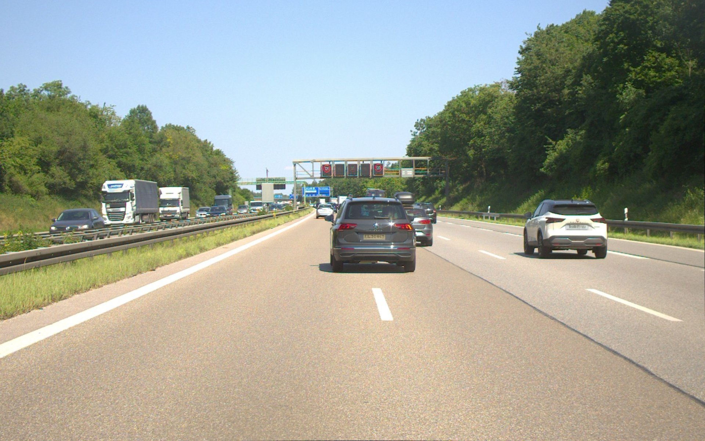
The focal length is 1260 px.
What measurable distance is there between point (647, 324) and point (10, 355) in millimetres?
7952

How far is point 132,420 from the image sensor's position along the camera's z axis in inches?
339

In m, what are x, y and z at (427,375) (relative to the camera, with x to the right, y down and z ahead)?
(0.69, 1.40, 11.16)

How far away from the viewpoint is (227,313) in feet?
55.3

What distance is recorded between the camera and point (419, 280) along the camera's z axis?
947 inches

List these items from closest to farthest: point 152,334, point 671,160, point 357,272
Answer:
point 152,334 < point 357,272 < point 671,160

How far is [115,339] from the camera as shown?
13.7m

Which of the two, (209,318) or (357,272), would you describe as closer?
(209,318)

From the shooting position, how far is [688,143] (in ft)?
226

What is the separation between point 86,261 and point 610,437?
17.2 meters

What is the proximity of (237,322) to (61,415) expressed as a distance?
22.2 ft

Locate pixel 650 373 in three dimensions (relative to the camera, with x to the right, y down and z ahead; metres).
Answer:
(2.69, 1.40, 11.26)

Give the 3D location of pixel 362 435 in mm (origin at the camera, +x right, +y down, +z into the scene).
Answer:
(80, 1417, 8195)

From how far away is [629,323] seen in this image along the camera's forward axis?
52.3 ft

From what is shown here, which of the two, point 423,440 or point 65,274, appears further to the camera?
point 65,274

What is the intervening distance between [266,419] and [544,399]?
228 cm

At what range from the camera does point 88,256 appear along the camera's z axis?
75.1 ft

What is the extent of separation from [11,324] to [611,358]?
7.22 meters

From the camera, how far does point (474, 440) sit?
8034 mm

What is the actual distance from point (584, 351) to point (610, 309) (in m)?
5.28

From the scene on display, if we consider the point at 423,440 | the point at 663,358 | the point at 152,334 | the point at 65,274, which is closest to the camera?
the point at 423,440

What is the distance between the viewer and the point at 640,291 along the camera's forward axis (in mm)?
21394

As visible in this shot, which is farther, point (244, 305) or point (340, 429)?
point (244, 305)
